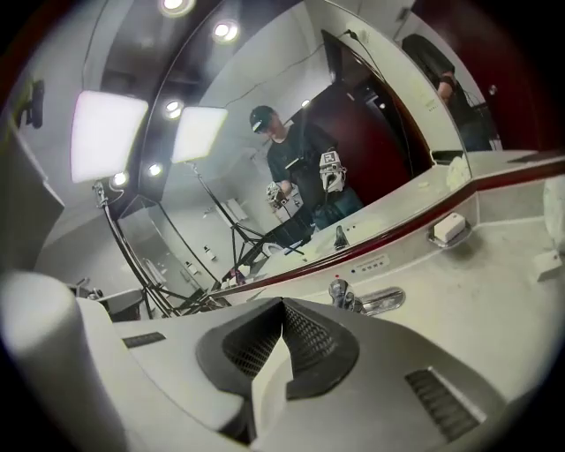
Prompt: Does the gap between the lens and the faucet near [342, 294] exceed 49 centimeters?
a. Yes b. No
Response: b.

Prompt: What's the 3D distance the faucet near [342, 294] to the spot at pixel [241, 111]?
a. 48.8 centimeters b. 91.3 centimeters c. 26.1 centimeters d. 170.6 centimeters
Response: d.

Prompt: camera to the spot at pixel [241, 111] longer than camera to the spot at pixel [259, 160]?
a. Yes b. No
Response: b.

Prompt: Quick one: depth of the spot at pixel [173, 177]?
a. 130.6 centimeters b. 265.2 centimeters c. 186.1 centimeters d. 378.0 centimeters
Response: a.

Prompt: Which has the lower depth value, the spot at pixel [356, 252] or the spot at pixel [196, 222]?
a. the spot at pixel [196, 222] b. the spot at pixel [356, 252]
Response: b.

Prompt: More than 100 centimeters between the camera and the spot at pixel [195, 195]?
a. Yes b. No
Response: a.

Prompt: From this vantage point, how far off is the spot at pixel [289, 340]?
a. 4.5 centimeters b. 9.3 centimeters c. 2.2 centimeters
Response: b.

